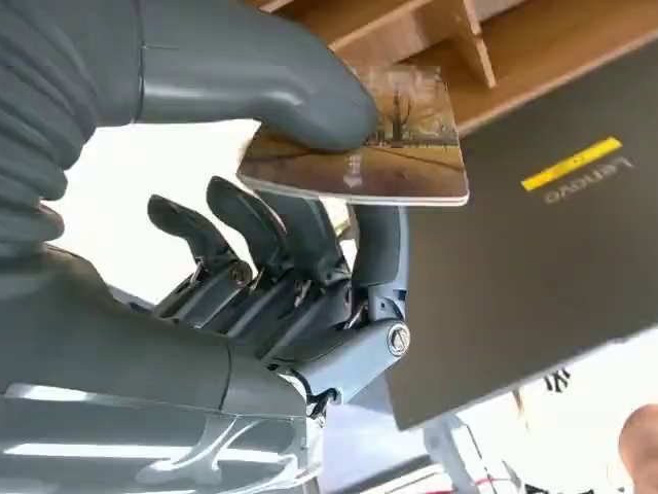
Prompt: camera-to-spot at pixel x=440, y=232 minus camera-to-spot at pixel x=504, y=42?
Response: About 12 centimeters

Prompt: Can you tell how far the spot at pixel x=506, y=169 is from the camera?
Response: About 35 centimeters

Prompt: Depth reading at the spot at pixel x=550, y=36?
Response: About 22 centimeters

